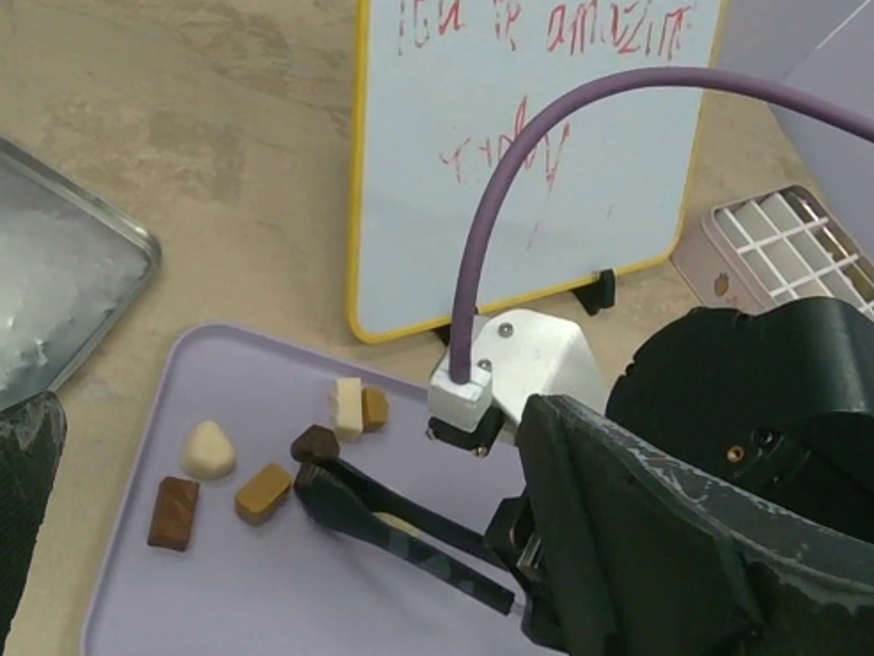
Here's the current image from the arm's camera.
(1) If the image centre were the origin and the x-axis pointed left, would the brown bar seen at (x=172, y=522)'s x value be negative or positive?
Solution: positive
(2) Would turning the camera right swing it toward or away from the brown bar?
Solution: away from
